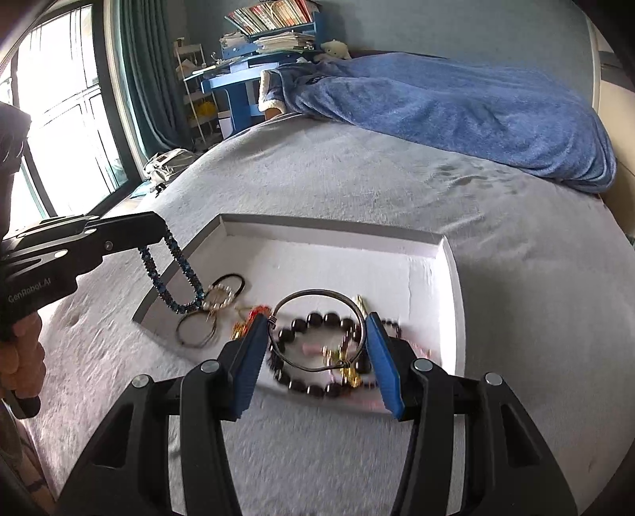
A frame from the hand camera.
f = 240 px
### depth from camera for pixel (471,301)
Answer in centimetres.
22.2 cm

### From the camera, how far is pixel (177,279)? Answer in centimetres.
25.5 cm

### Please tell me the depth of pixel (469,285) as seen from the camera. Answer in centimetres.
23.8 cm

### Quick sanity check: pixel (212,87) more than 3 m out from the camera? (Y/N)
N

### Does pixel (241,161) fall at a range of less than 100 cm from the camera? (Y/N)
Y

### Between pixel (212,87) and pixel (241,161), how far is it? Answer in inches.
48.8 in

